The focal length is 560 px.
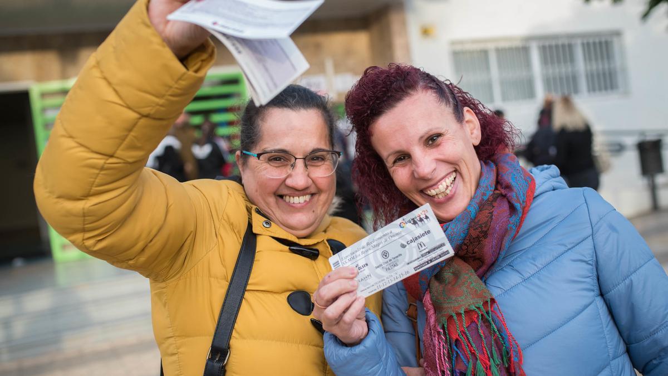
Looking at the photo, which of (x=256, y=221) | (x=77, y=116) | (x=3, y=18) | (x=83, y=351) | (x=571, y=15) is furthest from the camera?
(x=571, y=15)

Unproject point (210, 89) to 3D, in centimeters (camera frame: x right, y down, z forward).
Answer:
(-243, -194, 1102)

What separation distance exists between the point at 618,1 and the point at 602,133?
586 cm

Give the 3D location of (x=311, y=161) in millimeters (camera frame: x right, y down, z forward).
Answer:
(-85, -99, 2121)

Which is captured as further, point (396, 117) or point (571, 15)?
point (571, 15)

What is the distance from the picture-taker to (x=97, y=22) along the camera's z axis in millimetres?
10258

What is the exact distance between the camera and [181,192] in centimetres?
183

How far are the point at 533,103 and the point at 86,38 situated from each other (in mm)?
9180

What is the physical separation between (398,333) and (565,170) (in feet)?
20.4

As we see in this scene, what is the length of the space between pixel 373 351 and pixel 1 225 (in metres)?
20.3

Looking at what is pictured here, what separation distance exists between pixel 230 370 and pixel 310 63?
10.1 meters

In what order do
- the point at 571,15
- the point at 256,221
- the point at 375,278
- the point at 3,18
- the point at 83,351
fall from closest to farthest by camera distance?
the point at 375,278 → the point at 256,221 → the point at 83,351 → the point at 3,18 → the point at 571,15

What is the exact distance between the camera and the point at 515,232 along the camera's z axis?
185 cm

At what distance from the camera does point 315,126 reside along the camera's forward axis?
2146 millimetres

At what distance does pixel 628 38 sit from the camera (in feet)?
41.4

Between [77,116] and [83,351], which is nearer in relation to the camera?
[77,116]

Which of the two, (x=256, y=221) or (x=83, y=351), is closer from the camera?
(x=256, y=221)

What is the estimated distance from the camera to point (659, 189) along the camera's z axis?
37.6 ft

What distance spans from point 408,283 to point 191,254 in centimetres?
77

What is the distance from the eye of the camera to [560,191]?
1.97 metres

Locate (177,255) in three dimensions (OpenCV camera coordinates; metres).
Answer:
(-0.52, 0.22, 1.86)

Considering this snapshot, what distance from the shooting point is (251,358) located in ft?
5.88

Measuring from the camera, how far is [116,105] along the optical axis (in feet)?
4.41
